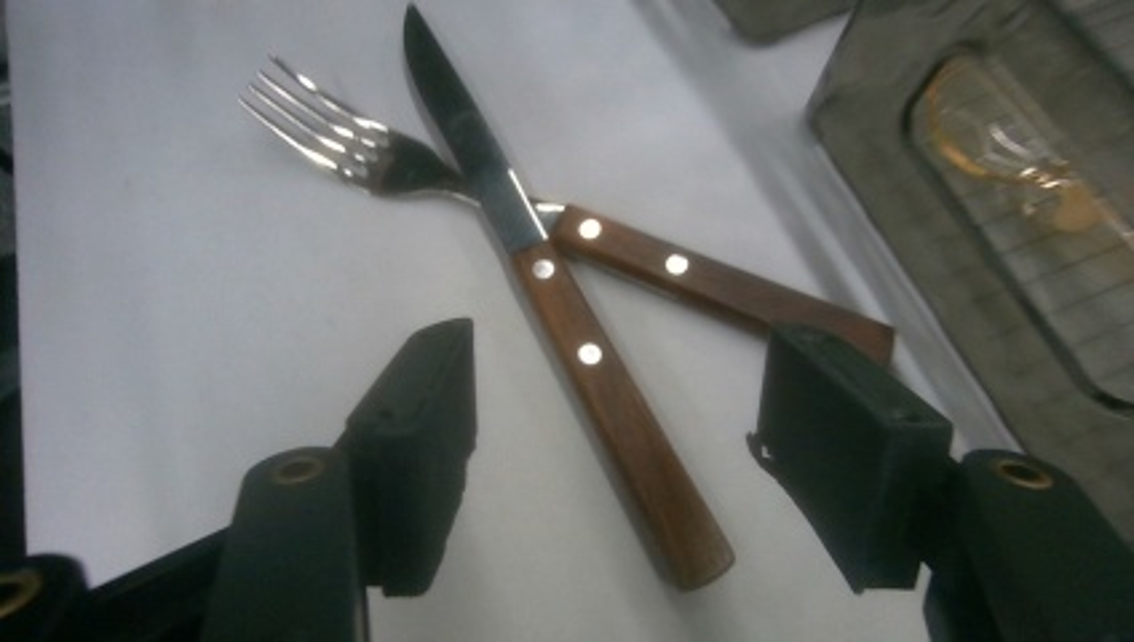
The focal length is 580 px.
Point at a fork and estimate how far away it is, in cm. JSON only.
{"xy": [383, 161], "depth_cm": 18.6}
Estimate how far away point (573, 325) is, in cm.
15.5
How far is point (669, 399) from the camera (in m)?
0.158
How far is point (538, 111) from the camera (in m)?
0.194
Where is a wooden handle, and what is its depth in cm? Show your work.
Location: (694, 547)
Edges: (537, 246), (710, 578)
Span in pixels = sqrt((710 - 537)**2 + (578 - 246)**2) = 374 px
True span ~ 9.5 cm
Depth = focal length * true span / span in pixels = 580 * 9.5 / 374 = 14.7 cm
